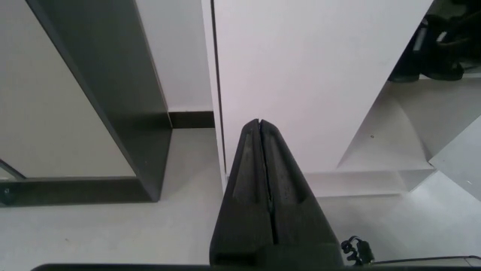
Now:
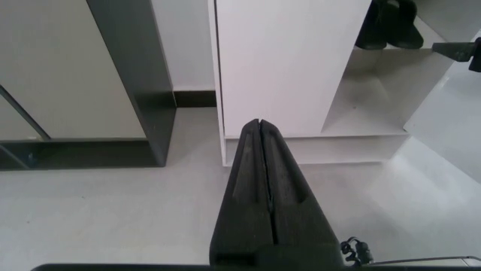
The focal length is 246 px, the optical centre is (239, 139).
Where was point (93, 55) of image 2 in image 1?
[65, 95]
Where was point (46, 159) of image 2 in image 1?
[25, 194]
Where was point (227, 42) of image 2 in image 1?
[229, 79]
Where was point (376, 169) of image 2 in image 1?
[393, 201]
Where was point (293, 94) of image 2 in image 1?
[307, 132]
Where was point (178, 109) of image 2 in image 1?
[174, 130]
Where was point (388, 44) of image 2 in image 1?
[420, 75]
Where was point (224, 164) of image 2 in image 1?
hidden
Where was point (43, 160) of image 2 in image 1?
[21, 195]
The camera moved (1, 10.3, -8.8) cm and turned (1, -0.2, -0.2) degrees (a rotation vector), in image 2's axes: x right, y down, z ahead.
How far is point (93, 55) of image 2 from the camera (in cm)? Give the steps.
Match in image 1: (65, 95)
Lens distortion: small
Corrected for the turn = (65, 95) rotated by (-1, 0.2, 0.2) degrees = (67, 99)
Shift in y = 99 - 55 = 44 px
Pixels from centre = 99 - 139 = -40 px
Depth = (focal length * move down - pixels from centre * move ahead) / shift = (246 * 10.3 - (-40) * (-8.8)) / 44 = (2533.8 - 352) / 44 = 2181.8 / 44 = 49.6 cm
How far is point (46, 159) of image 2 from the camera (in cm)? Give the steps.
Match in image 1: (25, 194)
Lens distortion: small
Corrected for the turn = (25, 194) rotated by (-1, 0.2, 0.2) degrees = (25, 198)
Shift in y = 198 - 159 = 39 px
Pixels from centre = 198 - 139 = 59 px
Depth = (focal length * move down - pixels from centre * move ahead) / shift = (246 * 10.3 - 59 * (-8.8)) / 39 = (2533.8 - (-519.2)) / 39 = 3053 / 39 = 78.3 cm
